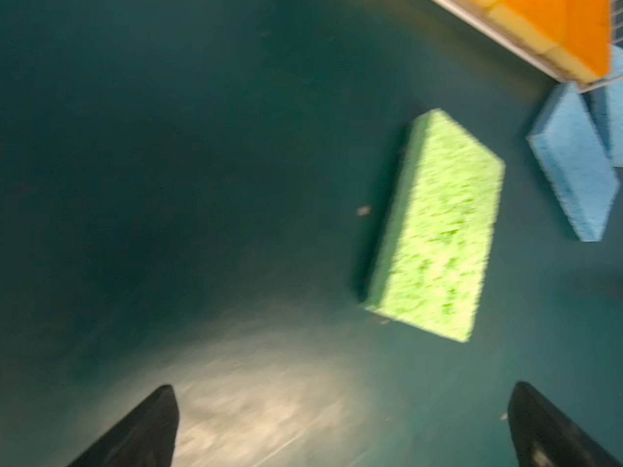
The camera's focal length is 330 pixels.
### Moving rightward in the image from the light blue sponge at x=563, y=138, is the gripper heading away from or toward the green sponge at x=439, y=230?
Away from

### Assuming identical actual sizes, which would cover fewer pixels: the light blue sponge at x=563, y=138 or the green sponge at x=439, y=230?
The light blue sponge

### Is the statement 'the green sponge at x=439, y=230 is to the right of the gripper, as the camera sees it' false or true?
True

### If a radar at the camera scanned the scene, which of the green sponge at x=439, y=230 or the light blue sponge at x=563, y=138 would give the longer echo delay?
The light blue sponge

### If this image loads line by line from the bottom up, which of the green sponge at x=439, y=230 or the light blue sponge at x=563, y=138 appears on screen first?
The green sponge

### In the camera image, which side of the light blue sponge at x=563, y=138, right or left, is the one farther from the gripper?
Right

